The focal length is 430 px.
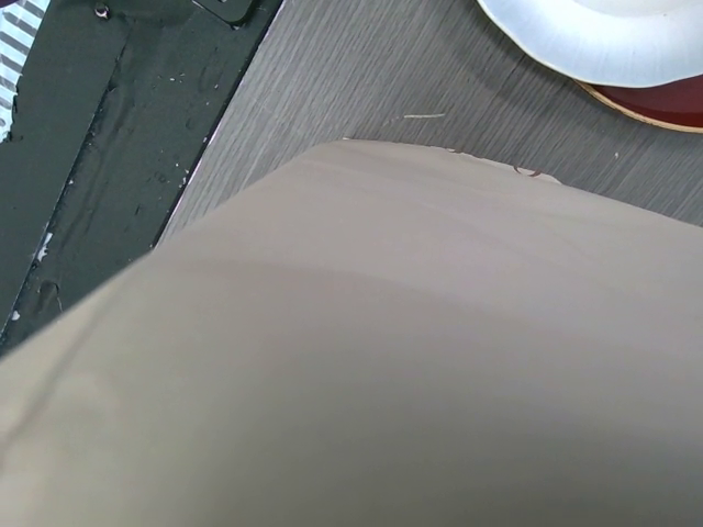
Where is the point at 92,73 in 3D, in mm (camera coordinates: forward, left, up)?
(239, 146, 107)

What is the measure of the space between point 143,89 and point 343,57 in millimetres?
116

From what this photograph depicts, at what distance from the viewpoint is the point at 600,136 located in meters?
0.26

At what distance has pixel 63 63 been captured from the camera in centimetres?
23.7

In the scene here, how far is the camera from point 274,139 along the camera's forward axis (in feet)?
0.84

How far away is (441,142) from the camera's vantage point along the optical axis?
261 millimetres

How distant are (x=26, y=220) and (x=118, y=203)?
0.06 meters

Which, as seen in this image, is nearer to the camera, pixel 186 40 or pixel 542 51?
pixel 542 51

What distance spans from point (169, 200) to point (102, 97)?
6.7 cm

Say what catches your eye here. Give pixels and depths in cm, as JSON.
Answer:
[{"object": "black mat", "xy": [99, 143], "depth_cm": 25.3}]

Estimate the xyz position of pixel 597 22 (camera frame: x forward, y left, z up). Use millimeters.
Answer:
(212, -122, 120)

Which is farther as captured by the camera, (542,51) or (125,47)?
(125,47)

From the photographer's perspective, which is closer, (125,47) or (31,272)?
(125,47)

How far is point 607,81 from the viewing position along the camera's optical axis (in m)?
0.21

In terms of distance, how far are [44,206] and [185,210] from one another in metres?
0.09

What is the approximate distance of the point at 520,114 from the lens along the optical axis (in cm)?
25.7

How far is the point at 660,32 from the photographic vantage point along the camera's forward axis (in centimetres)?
21.2

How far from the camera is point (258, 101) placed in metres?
0.25
